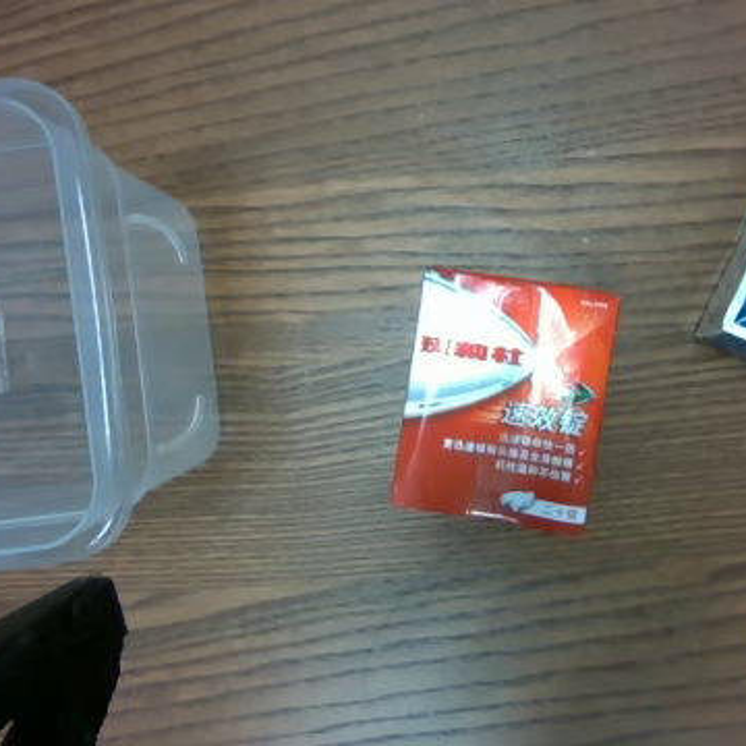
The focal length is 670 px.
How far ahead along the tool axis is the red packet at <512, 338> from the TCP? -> Around 15 centimetres forward.
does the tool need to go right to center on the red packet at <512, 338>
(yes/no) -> Yes.
